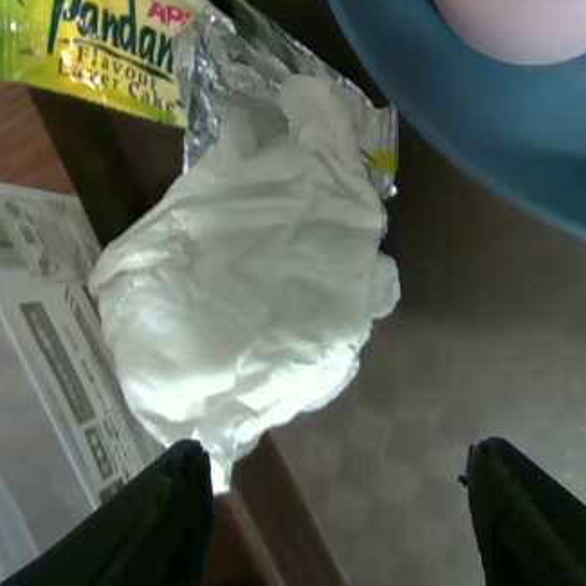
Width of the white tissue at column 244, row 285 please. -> about 85 millimeters
